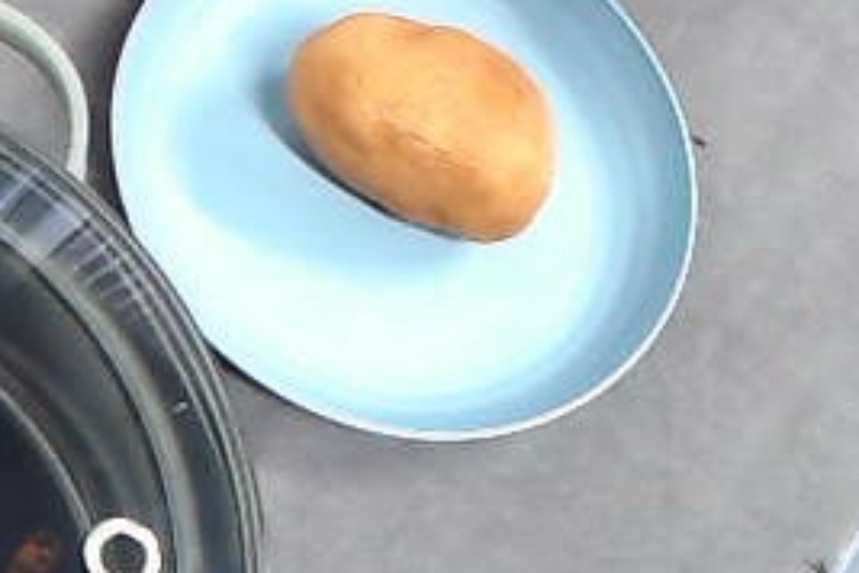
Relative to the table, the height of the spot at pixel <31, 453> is 10.3 cm.
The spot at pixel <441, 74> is 5.7 cm above the table.
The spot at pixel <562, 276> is 0.0 cm above the table.
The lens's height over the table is 43.8 cm.
